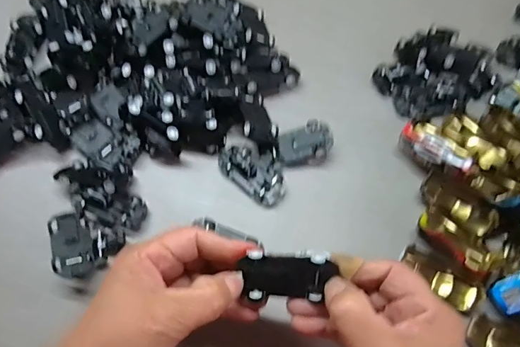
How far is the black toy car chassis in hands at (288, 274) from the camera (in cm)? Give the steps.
Edge pixels: (237, 270), (340, 272)
Actual size ≈ 6.5 cm
Size in the image = √((340 - 237)² + (272 - 270)²) = 103 px
Focal length ≈ 410 px
Depth = focal length × actual size / size in the image = 410 × 6.5 / 103 = 25.9 cm
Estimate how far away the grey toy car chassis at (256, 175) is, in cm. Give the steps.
Edge pixels: (223, 149), (283, 199)
Actual size ≈ 6.8 cm
Size in the image = √((283 - 223)² + (199 - 149)²) = 78 px
Depth = focal length × actual size / size in the image = 410 × 6.8 / 78 = 35.7 cm
